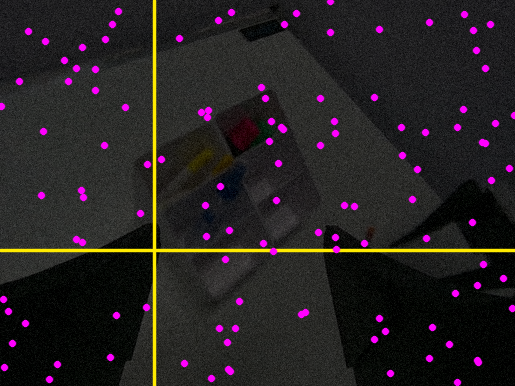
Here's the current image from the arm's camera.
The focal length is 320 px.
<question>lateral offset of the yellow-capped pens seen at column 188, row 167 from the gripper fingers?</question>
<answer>Left: 6.6 centimetres</answer>
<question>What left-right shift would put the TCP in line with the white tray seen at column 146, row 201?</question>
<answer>Left: 9.5 centimetres</answer>
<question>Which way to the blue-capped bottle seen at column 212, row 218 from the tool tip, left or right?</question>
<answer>Left</answer>
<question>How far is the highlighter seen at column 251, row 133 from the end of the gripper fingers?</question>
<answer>25.9 centimetres</answer>
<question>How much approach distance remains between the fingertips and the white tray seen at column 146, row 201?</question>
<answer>10.3 centimetres</answer>
